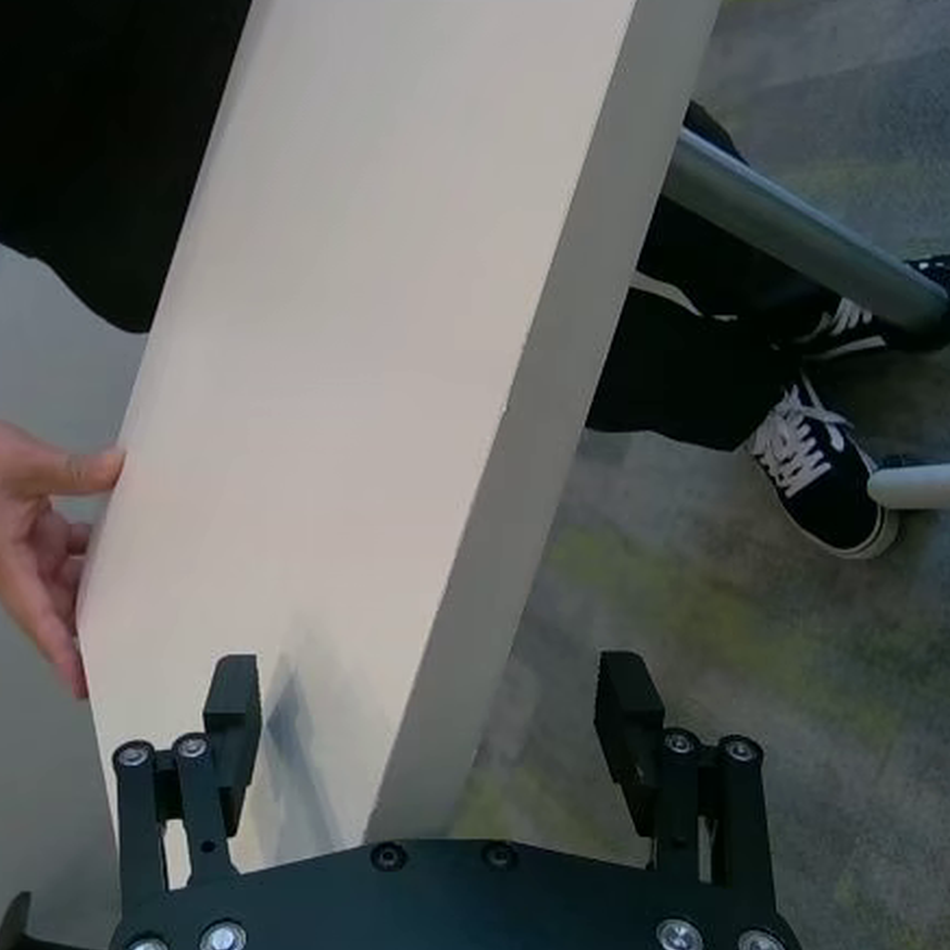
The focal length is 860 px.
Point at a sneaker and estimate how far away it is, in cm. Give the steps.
Location: (807, 453)
Edge pixels: (776, 406), (874, 556)
Apparent size = √((874 − 776)² + (556 − 406)²) = 179 px
Actual size ≈ 18.1 cm
Depth = focal length × actual size / apparent size = 860 × 18.1 / 179 = 87.0 cm
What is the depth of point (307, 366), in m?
0.219
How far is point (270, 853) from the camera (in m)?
0.166
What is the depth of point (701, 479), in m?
1.117
